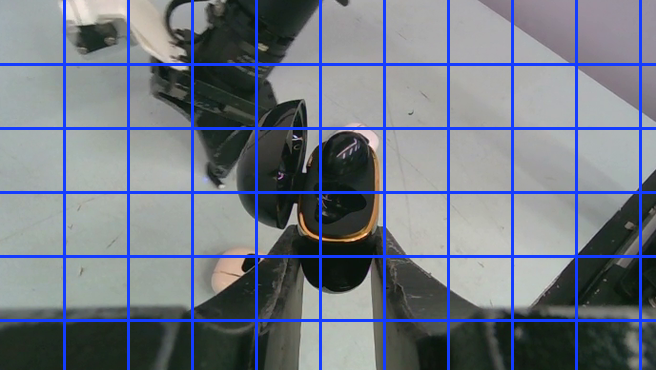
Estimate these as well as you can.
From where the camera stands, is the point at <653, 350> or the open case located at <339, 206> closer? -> The point at <653, 350>
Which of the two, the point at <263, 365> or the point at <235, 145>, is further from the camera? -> The point at <235, 145>
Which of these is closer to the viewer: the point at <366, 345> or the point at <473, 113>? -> The point at <366, 345>
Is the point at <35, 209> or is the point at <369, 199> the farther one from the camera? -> The point at <35, 209>
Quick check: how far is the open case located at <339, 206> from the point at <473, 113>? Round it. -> 48 cm
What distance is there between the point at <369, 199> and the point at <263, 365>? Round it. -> 6 cm
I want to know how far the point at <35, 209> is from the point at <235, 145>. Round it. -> 17 cm
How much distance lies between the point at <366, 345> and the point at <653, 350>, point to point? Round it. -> 32 cm
